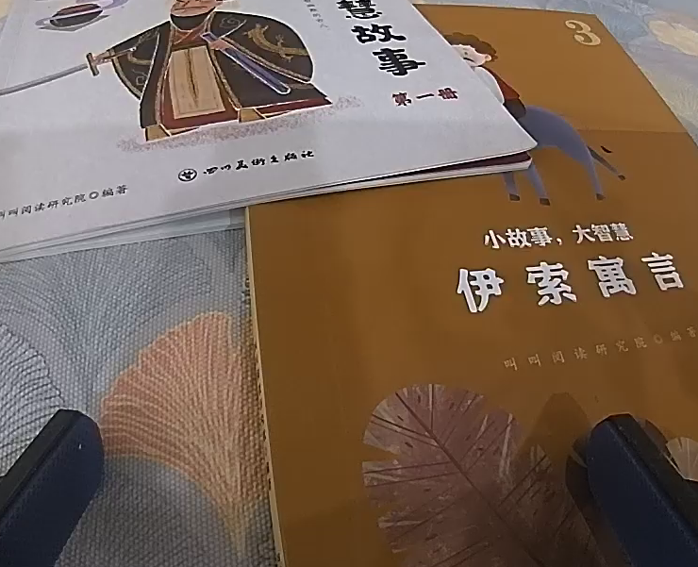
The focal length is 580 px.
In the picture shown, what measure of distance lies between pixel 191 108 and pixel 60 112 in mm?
43

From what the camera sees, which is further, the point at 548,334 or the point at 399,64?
the point at 399,64

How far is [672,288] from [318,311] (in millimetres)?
97

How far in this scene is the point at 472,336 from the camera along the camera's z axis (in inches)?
4.99

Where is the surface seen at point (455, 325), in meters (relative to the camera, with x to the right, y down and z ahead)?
(0.024, 0.010, 0.128)

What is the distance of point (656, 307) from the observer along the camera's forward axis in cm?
13.7

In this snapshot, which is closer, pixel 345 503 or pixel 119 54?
pixel 345 503

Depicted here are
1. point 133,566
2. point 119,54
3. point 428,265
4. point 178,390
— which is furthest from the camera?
point 119,54

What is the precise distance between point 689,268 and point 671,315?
0.070ft

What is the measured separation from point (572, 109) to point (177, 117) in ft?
0.431

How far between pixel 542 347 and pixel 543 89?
4.24 inches

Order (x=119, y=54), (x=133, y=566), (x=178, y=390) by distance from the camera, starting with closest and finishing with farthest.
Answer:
(x=133, y=566), (x=178, y=390), (x=119, y=54)

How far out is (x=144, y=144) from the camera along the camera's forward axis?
15.0 cm

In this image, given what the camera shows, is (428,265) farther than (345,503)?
Yes

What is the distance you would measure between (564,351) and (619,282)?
0.099ft

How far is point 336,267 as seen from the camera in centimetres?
13.4

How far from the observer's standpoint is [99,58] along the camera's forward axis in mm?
176

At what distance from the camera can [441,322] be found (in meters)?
0.128

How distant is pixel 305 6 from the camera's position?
20.4 centimetres

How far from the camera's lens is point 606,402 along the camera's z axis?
0.120 metres

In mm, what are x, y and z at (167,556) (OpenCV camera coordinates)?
(-33, 51, 96)

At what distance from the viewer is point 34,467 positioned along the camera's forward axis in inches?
3.24

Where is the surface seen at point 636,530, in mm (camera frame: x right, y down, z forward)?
(50, 43, 85)
